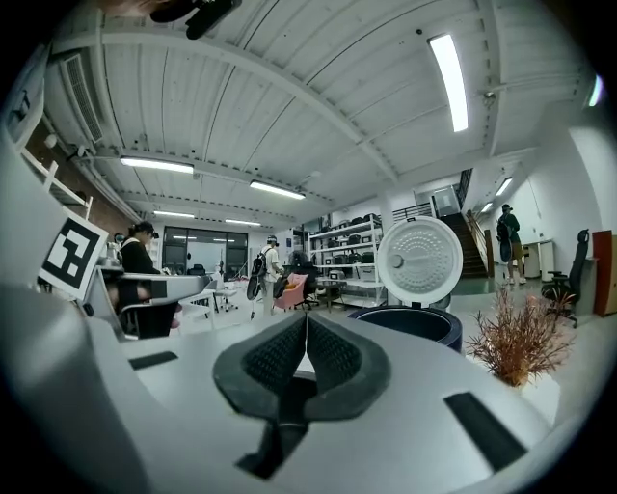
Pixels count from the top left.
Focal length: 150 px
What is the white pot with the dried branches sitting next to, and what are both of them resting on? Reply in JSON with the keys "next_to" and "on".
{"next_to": "dark blue cooker with an open lid", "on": "pale tabletop"}

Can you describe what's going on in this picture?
A wide fisheye view from behind a dark two-fingered gripper shows a pale tabletop in a bright, white-ceilinged workspace, with a few people, desks and shelves in the background.

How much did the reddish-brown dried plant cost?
The photo can't show its price.

what is distance of the point at (293, 195) to the camera
Answer in meters.
2.93m

how far apart the point at (355, 139) and the dark blue rice cooker @ (411, 324)
Answer in meters.
2.11m

Please compute the straight-line distance between the point at (412, 327) and the point at (365, 139). Answer in meters.
2.26m

Along the viewing direction, how far away is the dark blue rice cooker @ (411, 324) (meters)?
0.32m

